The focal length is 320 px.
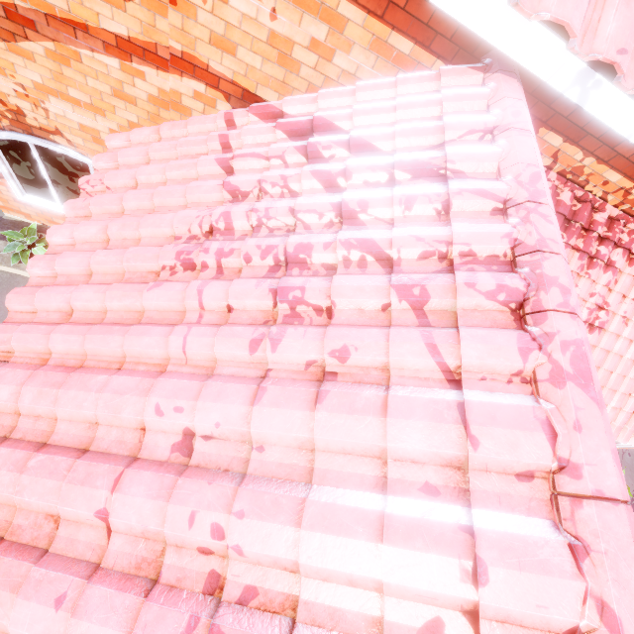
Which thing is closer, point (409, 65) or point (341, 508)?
point (341, 508)

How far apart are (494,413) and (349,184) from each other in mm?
1962

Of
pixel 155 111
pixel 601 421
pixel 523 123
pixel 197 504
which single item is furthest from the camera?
pixel 155 111

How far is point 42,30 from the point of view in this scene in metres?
3.14

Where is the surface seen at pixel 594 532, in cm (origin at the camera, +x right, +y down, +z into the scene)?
(112, 87, 128)

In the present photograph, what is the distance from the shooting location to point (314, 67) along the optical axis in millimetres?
3139

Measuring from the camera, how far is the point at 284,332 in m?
2.05

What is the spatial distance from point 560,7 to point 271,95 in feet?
8.22

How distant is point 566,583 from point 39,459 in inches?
116

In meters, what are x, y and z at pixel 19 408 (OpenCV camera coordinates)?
(-2.21, 0.68, 2.35)

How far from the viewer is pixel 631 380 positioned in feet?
17.3

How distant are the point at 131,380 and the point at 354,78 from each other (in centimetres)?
343

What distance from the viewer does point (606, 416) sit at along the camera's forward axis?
60.5 inches

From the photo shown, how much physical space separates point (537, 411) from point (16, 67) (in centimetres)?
578

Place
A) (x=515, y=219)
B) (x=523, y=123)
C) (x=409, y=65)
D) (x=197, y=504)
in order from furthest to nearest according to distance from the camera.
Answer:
(x=409, y=65), (x=523, y=123), (x=515, y=219), (x=197, y=504)

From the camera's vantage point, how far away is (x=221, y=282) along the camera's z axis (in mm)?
2398

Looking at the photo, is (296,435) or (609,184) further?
(609,184)

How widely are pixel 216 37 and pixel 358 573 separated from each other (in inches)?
168

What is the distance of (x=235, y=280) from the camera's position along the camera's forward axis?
2348mm

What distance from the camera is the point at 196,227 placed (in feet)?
9.16

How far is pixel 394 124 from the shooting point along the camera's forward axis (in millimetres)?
2828

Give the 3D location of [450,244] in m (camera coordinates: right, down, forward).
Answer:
(0.87, -0.48, 2.07)

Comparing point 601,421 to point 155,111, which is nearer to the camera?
point 601,421
